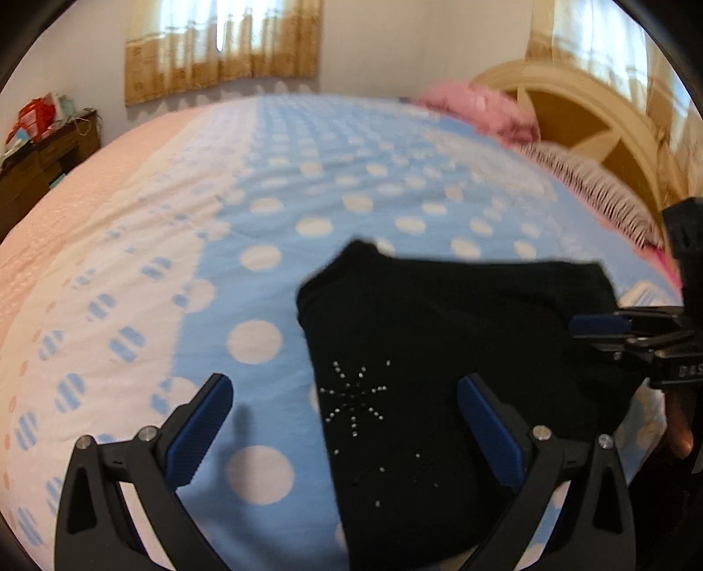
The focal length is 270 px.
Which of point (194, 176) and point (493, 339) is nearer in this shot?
point (493, 339)

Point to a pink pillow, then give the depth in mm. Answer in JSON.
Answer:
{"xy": [479, 110], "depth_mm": 814}

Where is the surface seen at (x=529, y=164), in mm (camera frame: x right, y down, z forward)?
(552, -401, 579)

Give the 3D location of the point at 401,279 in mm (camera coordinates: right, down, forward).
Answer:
(32, -11, 147)

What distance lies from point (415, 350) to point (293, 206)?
186 millimetres

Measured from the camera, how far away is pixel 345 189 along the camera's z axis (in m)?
0.28

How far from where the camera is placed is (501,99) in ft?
2.65

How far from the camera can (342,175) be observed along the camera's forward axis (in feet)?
1.02

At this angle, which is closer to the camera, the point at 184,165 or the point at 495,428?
the point at 495,428

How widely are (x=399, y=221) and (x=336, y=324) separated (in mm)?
152

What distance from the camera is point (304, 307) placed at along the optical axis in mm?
149

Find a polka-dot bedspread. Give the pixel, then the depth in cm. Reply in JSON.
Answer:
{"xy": [352, 207], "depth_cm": 25.6}

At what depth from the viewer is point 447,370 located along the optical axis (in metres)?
0.12

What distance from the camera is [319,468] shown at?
0.11m

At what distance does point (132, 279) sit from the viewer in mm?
167

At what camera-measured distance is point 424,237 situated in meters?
0.23

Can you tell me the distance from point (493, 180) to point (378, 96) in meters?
2.02

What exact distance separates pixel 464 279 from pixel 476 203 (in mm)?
220

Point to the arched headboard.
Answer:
[585,114]

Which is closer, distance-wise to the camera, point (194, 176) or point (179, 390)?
point (179, 390)
